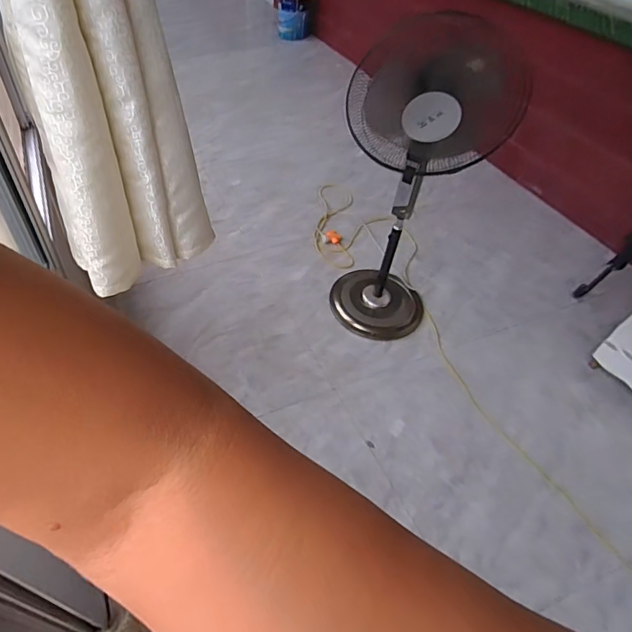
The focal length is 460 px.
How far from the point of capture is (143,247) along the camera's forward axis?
1049 millimetres

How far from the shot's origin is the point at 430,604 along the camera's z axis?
0.501 feet

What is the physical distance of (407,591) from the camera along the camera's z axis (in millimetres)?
153

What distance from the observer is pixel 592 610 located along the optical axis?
1445 millimetres

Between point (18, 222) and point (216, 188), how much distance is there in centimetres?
179.7

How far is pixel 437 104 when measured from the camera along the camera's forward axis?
3.963ft

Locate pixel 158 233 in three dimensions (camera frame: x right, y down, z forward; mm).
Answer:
(-377, -194, 1020)

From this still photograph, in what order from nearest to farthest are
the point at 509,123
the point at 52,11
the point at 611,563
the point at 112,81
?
the point at 52,11 < the point at 112,81 < the point at 509,123 < the point at 611,563

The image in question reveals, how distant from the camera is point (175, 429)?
0.15m

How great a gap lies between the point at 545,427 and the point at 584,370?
0.33 metres

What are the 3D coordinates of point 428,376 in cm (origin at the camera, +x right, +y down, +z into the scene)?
(40.9, 22.9, 190.4)

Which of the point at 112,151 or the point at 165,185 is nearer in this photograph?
the point at 112,151

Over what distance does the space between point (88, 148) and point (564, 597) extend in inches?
65.92

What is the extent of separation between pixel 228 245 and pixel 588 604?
1768 millimetres

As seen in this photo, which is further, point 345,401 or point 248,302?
point 248,302

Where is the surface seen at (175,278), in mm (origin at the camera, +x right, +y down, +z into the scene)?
(-669, -177, 2047)

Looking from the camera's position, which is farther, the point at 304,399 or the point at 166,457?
the point at 304,399

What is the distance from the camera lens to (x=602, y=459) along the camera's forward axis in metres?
1.76

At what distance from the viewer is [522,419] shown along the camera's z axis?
182.7 centimetres

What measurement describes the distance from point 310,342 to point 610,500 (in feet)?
3.62

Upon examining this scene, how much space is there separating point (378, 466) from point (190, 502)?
5.037ft

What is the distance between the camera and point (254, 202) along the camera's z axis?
101.48 inches

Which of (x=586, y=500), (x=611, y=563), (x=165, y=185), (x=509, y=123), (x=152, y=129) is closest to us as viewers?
(x=152, y=129)
